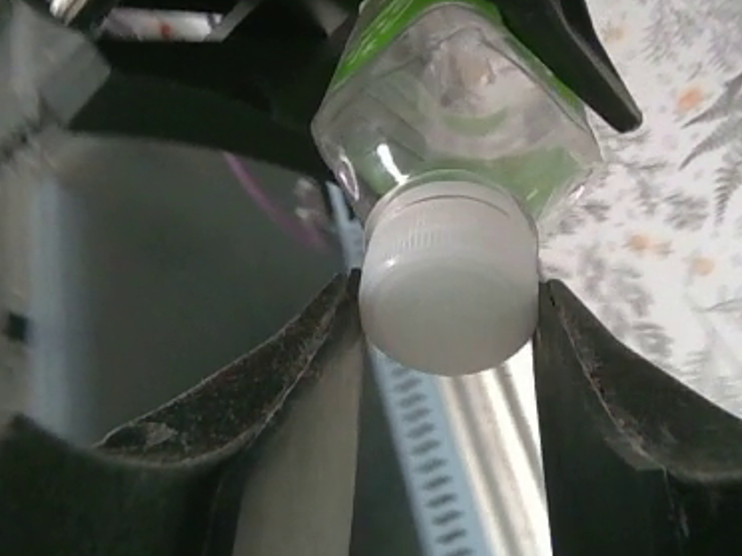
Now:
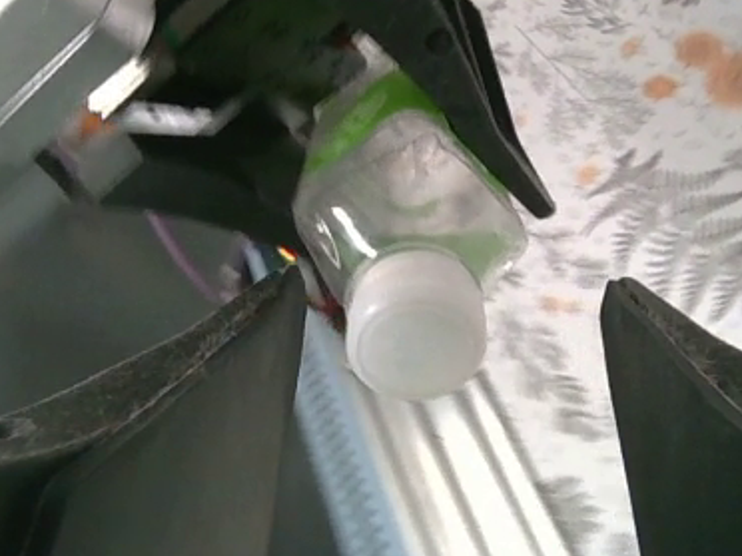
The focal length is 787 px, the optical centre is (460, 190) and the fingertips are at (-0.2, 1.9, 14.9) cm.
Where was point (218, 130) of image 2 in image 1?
[226, 35]
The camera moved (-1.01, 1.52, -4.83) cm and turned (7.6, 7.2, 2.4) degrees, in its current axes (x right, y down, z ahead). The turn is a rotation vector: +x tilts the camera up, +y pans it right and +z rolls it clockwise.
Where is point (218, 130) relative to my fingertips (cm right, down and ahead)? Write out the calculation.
Same point in image 1: (226, 35)
Lens distortion: small
With the camera's turn undone = (226, 35) rotated by (-7.6, -7.2, -2.4) degrees = (114, 149)
Parallax in x = 114 - 218 = -104 px
Pixels from centre = 114 - 460 = -346 px
Depth = (focal length * move right - pixels from centre * move ahead) / parallax = (787 * (-1.01) - (-346) * (-4.83)) / (-104) = (-794.87 - 1671.18) / (-104) = -2466.05 / (-104) = 23.7 cm
Right of the camera = (x - centre x) * depth / focal length = (218 - 460) * 23.7 / 787 = -7.3 cm
Down from the camera = (y - centre y) * depth / focal length = (130 - 190) * 23.7 / 787 = -1.8 cm
Offset = (right, down, depth) - fingertips = (-7.3, -1.8, 23.7) - (-0.2, 1.9, 14.9) = (-7.1, -3.7, 8.8) cm
Between the fingers? no
